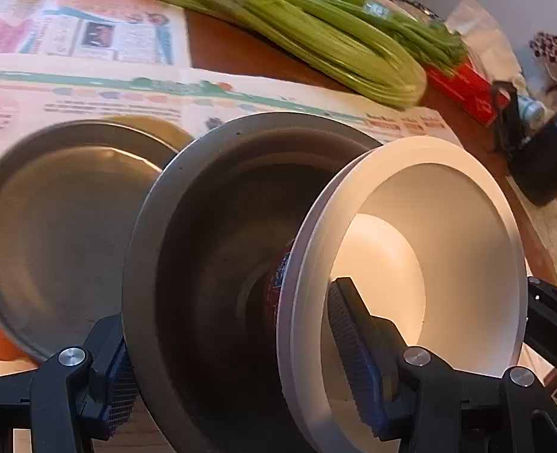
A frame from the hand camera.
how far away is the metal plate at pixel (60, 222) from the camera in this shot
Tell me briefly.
About 16.9 centimeters from the camera.

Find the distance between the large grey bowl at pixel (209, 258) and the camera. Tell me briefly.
11.7 centimeters or so.

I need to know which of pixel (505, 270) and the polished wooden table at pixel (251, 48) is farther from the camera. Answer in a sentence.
The polished wooden table at pixel (251, 48) is further.

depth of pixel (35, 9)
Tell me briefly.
Around 27.7 centimeters.

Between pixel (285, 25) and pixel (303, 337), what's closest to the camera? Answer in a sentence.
Pretty sure it's pixel (303, 337).

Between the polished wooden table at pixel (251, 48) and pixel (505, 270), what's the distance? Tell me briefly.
Around 35.6 centimeters.

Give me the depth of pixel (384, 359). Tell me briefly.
Roughly 8.5 centimeters.

